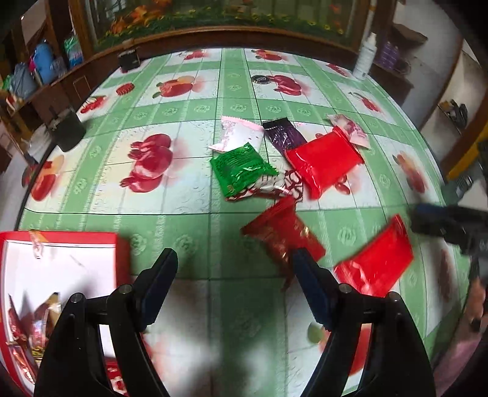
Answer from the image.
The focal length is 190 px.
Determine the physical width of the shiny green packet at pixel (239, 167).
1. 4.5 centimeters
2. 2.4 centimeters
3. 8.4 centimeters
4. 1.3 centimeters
1

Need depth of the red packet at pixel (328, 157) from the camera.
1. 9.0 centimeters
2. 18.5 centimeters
2

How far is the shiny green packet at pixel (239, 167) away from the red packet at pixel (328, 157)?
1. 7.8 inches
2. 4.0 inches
2

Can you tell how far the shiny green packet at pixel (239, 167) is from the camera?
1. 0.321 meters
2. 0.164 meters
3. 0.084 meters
2

